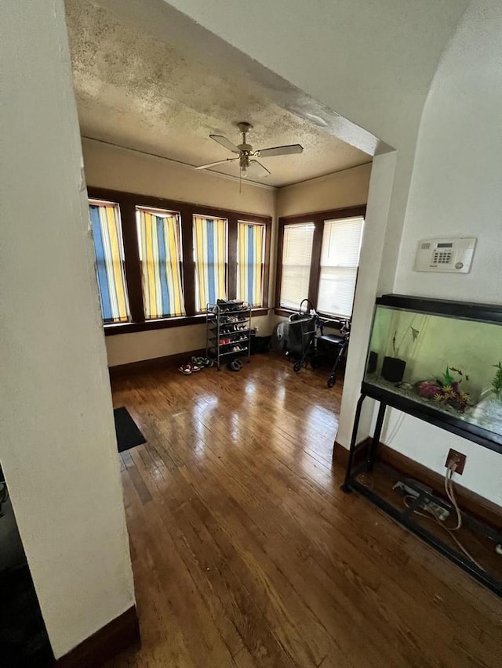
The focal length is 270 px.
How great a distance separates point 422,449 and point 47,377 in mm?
2150

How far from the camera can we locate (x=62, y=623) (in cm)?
88

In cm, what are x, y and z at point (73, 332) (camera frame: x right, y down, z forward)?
(-48, 0, 71)

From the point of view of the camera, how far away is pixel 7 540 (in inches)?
42.6

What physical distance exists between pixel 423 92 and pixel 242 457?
2.61 m

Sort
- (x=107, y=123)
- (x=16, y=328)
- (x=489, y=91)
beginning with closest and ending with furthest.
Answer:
(x=16, y=328) → (x=489, y=91) → (x=107, y=123)

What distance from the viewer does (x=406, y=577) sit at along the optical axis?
134 centimetres

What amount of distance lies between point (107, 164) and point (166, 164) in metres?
0.69

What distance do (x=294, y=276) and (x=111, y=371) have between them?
3.12 metres

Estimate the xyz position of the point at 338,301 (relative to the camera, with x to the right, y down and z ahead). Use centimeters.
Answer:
(129, -49, 392)

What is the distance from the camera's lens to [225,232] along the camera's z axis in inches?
160

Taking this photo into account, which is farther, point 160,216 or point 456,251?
point 160,216

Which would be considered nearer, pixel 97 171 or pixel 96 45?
pixel 96 45

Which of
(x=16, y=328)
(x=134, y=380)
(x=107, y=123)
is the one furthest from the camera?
(x=134, y=380)

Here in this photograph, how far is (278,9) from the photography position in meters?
0.86

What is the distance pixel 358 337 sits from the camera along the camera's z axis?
1.82 meters

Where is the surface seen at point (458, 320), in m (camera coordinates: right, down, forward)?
(1.10, -0.07, 1.41)

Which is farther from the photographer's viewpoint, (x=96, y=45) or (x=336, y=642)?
(x=96, y=45)

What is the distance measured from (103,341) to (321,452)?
1.99 m

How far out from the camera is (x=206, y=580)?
129cm

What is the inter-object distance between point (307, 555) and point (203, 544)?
1.84ft

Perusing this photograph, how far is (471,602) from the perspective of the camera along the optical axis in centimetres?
125

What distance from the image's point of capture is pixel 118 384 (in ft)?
10.8
